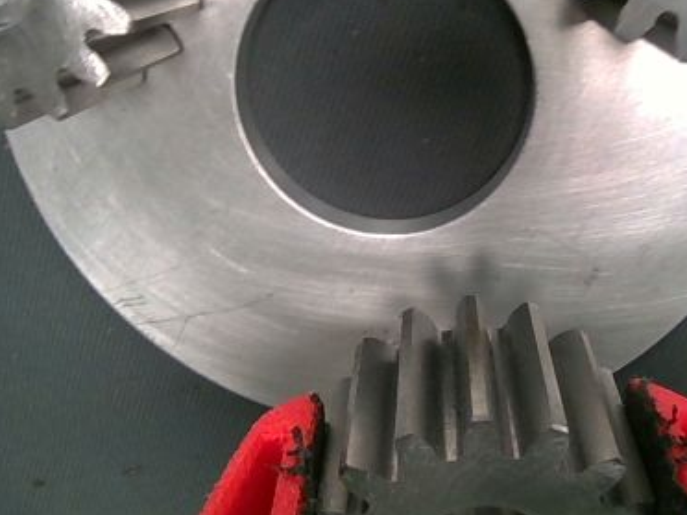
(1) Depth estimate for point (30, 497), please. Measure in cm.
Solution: 17.3
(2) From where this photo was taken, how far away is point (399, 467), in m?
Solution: 0.080
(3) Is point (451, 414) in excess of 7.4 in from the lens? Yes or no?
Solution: No.
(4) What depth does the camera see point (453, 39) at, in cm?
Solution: 11.5
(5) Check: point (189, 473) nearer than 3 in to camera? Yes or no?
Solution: No.
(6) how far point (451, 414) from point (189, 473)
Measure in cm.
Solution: 9.6
